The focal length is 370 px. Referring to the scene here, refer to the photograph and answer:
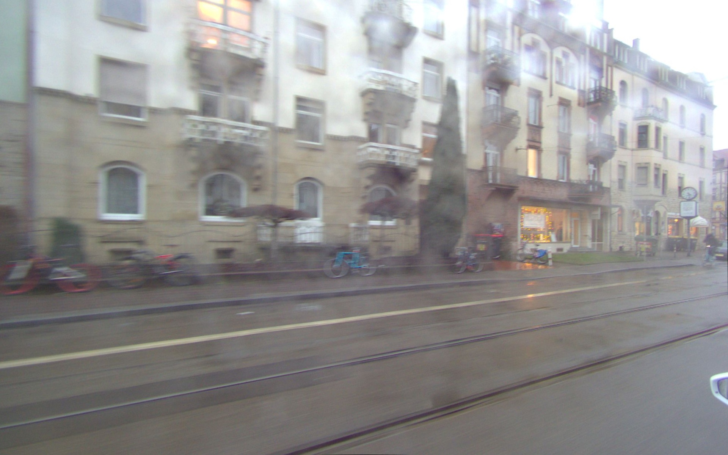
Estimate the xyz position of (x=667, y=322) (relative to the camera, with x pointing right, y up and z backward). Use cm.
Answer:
(519, -153, -643)

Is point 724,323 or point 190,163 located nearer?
point 724,323

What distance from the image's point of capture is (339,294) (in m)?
9.02

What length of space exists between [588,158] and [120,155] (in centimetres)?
3218

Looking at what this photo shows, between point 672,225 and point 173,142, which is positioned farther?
point 672,225

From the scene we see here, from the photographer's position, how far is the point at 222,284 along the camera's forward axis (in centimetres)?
942

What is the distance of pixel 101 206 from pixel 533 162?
25235 mm

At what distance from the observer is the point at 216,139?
15.3 m

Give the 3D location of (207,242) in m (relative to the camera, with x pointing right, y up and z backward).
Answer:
(-6.34, -0.48, -14.91)

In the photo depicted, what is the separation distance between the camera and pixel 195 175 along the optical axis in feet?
48.3

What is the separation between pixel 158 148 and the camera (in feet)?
47.3

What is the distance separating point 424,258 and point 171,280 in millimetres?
8871

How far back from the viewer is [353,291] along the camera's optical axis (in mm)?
9304

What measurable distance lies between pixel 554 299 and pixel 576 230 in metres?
24.7

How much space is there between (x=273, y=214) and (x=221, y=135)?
3776mm

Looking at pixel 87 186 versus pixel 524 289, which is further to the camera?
pixel 87 186

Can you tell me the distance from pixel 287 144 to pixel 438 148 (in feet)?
22.4

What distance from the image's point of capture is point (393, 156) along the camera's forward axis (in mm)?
18104

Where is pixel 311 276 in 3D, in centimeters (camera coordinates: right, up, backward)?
(-163, -131, -1098)

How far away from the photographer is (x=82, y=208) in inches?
521

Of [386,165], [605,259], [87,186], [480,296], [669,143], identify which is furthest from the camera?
[669,143]

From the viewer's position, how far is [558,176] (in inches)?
1107

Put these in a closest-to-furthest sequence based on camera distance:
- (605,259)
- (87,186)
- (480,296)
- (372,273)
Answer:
(480,296)
(372,273)
(87,186)
(605,259)
